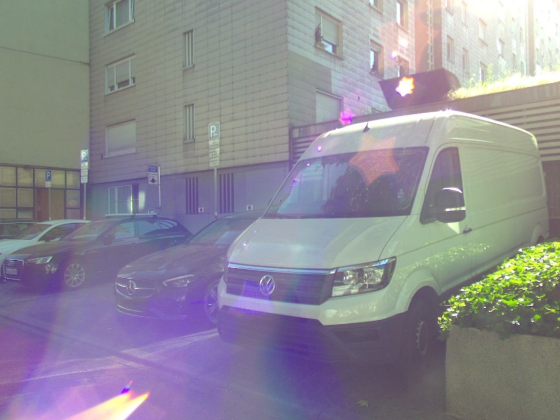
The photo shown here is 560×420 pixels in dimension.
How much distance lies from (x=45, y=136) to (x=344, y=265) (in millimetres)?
20565

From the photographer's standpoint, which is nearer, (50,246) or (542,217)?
(542,217)

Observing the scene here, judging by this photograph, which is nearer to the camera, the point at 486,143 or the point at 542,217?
the point at 486,143

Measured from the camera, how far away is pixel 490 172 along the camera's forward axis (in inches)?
231

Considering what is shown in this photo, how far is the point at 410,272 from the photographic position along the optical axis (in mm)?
3971

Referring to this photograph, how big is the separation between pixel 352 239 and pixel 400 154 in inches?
65.1

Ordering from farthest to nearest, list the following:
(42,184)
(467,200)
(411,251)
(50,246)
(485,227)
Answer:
(42,184) > (50,246) > (485,227) > (467,200) > (411,251)

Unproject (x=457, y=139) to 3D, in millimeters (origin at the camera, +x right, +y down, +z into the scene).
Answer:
(1876, -723, 5097)

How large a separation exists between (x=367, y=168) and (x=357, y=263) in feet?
8.54

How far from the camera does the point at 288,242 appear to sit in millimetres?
4229

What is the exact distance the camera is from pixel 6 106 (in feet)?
64.2

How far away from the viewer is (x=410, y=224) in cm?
407

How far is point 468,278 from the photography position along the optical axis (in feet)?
16.4

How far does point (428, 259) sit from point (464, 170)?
1.42 meters

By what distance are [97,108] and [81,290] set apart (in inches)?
570

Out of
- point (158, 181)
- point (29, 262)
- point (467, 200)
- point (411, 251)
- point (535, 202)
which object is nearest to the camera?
point (411, 251)

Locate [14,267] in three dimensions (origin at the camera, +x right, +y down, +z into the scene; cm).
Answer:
(-570, 119, 1001)

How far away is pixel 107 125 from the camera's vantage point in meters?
21.4

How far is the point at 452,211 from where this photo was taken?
4.34m

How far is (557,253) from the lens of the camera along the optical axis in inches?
202

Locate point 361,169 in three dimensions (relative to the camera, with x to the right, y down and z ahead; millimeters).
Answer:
(1061, -519, 6232)

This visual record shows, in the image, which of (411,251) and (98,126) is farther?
(98,126)

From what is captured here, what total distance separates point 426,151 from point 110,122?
1914 cm
